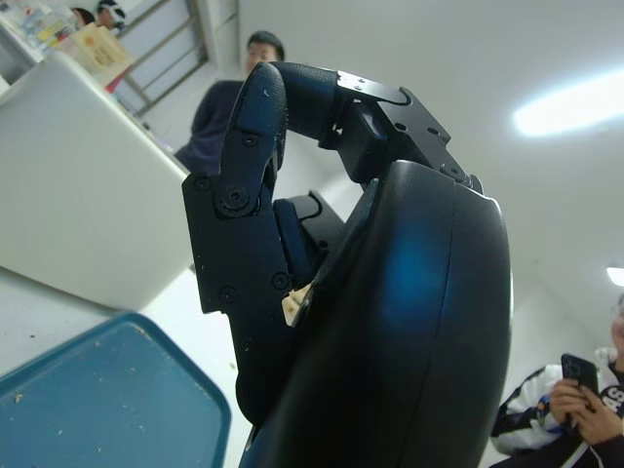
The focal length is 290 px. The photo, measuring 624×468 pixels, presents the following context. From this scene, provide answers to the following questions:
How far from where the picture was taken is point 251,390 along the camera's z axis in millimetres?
68
